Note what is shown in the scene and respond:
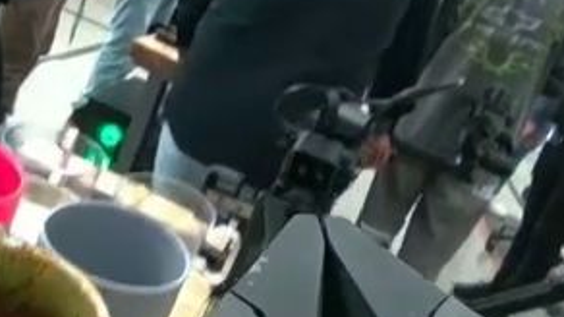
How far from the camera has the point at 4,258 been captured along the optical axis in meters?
0.272

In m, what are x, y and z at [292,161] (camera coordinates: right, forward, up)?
(0.010, 0.602, -0.002)

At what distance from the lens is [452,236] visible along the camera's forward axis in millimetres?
1755

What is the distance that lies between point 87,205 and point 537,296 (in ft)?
1.875

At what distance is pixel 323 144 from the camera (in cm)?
60.0

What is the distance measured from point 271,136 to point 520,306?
0.475 meters

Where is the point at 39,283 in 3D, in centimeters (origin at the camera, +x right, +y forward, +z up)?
(-10.7, 27.5, -5.5)

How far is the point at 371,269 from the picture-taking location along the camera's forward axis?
0.082 m

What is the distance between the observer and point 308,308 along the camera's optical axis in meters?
0.071

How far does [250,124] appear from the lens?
41.09 inches

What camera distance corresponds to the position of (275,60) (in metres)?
1.024

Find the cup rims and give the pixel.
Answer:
[120, 283]

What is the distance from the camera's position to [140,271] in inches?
15.31
